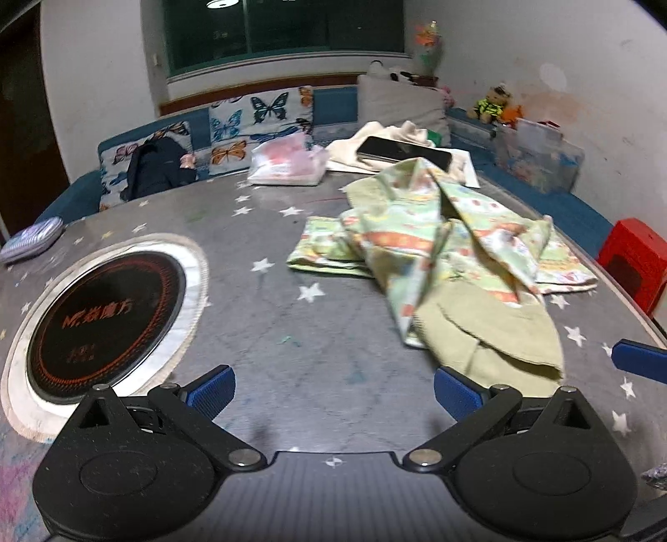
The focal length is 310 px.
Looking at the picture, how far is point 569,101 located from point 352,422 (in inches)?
68.19

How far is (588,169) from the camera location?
3.388ft

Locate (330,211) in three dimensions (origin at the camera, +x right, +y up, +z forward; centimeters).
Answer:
(-0.6, 10.6, 39.0)

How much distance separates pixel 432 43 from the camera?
152.2 centimetres

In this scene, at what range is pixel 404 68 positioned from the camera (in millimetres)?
2097

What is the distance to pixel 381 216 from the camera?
0.782 ft

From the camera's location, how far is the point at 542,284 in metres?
0.26

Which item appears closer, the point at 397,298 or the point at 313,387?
the point at 313,387

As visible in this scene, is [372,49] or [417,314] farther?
[372,49]

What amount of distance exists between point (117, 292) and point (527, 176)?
156.1 cm

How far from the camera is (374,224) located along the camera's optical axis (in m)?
0.23

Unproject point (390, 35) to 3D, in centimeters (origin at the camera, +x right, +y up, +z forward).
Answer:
(48.4, 227.5, 199.4)

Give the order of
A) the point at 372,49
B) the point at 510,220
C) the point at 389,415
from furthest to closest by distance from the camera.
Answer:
the point at 372,49
the point at 510,220
the point at 389,415

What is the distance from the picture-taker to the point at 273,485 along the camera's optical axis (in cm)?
5.1

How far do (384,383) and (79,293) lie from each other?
0.38 m

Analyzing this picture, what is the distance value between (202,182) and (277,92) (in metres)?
1.32

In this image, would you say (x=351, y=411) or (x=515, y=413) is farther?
(x=351, y=411)

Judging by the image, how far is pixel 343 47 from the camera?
2.01 m

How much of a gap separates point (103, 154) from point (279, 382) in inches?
77.77

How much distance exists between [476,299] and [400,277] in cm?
7.5

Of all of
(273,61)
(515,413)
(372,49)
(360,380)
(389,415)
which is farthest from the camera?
(372,49)

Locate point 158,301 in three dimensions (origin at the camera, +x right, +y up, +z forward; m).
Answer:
(-0.182, -0.008, 0.283)

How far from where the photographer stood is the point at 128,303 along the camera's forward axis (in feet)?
0.93
